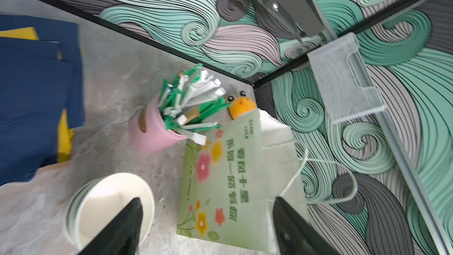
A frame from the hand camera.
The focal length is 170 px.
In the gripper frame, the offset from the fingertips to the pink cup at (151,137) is 0.113 m to the left, 0.126 m down and 0.228 m forward.
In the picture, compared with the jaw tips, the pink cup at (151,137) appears higher.
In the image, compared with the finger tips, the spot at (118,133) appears higher.
